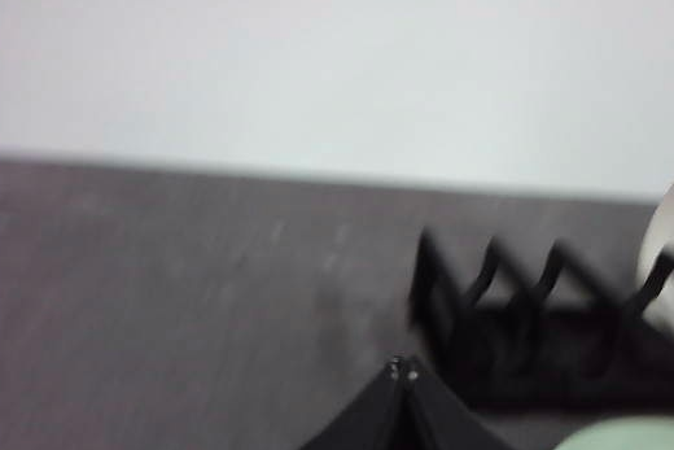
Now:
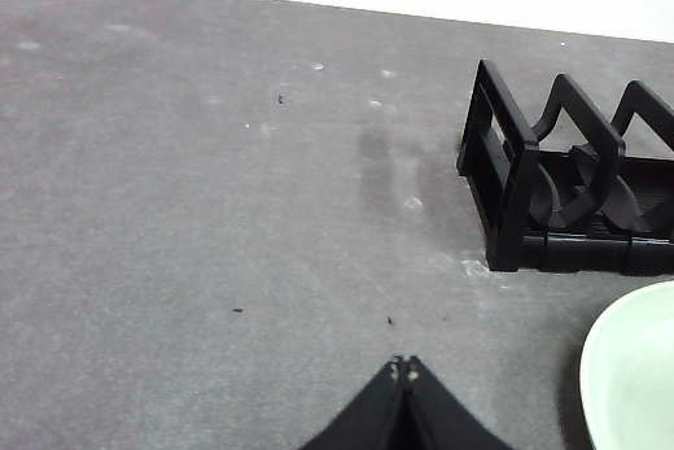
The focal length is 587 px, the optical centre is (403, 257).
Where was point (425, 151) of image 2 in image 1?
[377, 307]
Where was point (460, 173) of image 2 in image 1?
[410, 327]
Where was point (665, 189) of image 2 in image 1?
[596, 336]
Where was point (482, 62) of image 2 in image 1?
[425, 229]
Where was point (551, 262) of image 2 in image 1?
[498, 410]
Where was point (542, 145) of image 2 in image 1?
[481, 301]
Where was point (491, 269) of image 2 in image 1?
hidden
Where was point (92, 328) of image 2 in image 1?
out of view
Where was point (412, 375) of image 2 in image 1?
on the gripper
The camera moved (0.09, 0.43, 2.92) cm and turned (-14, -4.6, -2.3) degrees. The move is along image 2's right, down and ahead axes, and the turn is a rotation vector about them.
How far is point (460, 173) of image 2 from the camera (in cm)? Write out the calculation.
Same point in image 1: (410, 327)
Lens distortion: small
Corrected for the turn = (410, 327) rotated by (14, 4.6, 2.3) degrees = (458, 184)
Parallax in y = 184 - 173 = 11 px
Pixels from centre = 184 - 257 = -73 px
Depth = (focal length * move down - pixels from centre * move ahead) / parallax = (587 * 0.43 - (-73) * 2.92) / 11 = (252.41 - (-213.16)) / 11 = 465.57 / 11 = 42.3 cm
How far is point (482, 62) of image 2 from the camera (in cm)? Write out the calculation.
Same point in image 1: (425, 229)
Lens distortion: small
Corrected for the turn = (425, 229) rotated by (14, 4.6, 2.3) degrees = (479, 82)
Parallax in y = 82 - 62 = 20 px
Pixels from centre = 82 - 257 = -175 px
Depth = (focal length * move down - pixels from centre * move ahead) / parallax = (587 * 0.43 - (-175) * 2.92) / 20 = (252.41 - (-511)) / 20 = 763.41 / 20 = 38.2 cm
